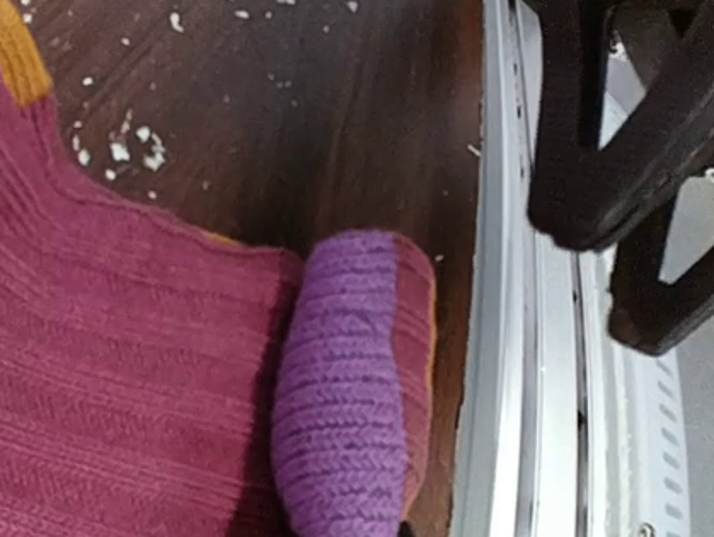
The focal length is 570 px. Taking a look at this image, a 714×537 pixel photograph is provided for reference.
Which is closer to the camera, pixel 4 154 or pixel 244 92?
pixel 4 154

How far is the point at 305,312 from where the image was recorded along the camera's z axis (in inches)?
3.73

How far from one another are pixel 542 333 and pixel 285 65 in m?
0.116

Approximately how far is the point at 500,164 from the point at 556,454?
4.29 inches

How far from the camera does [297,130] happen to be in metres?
0.146

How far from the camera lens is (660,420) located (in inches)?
8.19

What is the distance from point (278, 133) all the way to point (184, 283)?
60 millimetres

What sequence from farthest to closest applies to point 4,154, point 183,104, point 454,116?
point 454,116 > point 183,104 > point 4,154

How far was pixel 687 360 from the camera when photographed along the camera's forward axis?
251 mm

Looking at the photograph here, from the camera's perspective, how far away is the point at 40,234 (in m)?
0.080

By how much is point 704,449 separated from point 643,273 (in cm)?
17.1

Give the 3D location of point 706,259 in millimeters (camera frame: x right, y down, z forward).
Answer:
(76, -1, 109)

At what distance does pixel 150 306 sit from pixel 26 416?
0.091 feet

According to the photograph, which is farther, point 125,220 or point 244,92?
point 244,92

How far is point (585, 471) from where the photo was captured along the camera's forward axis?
6.58 inches

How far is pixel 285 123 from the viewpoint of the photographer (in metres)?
0.145

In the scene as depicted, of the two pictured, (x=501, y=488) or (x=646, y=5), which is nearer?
(x=646, y=5)

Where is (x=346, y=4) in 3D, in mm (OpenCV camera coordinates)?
(-3, -94, 189)

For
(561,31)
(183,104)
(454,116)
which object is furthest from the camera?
(454,116)

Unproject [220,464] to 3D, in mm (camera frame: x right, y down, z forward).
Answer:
(-21, 31, 85)

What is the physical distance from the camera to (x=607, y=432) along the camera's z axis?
0.182 meters

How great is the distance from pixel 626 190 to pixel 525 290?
0.365 feet

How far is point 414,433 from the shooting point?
0.295 feet
